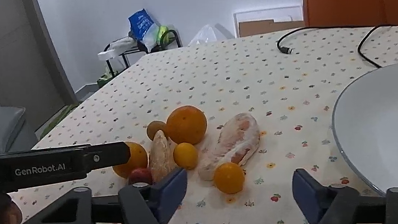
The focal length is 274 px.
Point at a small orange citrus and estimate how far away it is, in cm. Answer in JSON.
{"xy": [228, 177], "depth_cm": 21.2}
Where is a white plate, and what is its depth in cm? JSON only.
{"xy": [378, 122], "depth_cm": 23.2}
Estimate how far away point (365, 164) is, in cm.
18.1
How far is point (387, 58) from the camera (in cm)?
35.1
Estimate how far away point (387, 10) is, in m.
0.597
